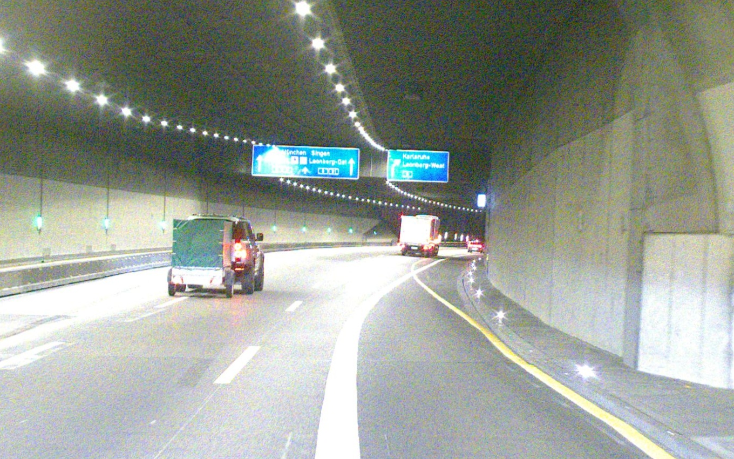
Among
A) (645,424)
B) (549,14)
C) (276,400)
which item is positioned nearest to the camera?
(645,424)

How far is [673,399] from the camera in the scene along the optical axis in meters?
16.5

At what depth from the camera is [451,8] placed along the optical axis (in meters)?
29.2

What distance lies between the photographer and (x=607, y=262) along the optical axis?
83.6 ft

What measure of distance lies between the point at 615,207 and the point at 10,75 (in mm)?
25655

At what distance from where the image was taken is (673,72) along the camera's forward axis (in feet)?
66.3

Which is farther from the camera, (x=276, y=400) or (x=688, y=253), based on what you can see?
(x=688, y=253)

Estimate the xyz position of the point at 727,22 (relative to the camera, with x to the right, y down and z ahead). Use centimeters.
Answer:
(353, -200, 1809)

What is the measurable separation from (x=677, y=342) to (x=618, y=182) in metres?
5.42

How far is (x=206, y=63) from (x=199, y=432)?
1097 inches

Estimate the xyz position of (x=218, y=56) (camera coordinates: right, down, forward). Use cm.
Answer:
(-314, -365, 3935)

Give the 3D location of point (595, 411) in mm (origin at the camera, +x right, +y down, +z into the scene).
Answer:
(1988, 1571, 16044)

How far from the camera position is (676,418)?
14.8 meters

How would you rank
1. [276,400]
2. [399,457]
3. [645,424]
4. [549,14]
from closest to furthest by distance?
[399,457], [645,424], [276,400], [549,14]

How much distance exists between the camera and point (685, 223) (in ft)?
66.2

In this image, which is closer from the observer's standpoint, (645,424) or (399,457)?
(399,457)

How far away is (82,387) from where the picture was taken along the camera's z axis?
17488mm

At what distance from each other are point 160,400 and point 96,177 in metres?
63.7

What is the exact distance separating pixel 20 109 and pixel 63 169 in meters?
8.62

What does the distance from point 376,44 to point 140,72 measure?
10718mm

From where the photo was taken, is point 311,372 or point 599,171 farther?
point 599,171

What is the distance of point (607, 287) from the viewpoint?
83.2 feet

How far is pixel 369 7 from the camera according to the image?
96.4 feet
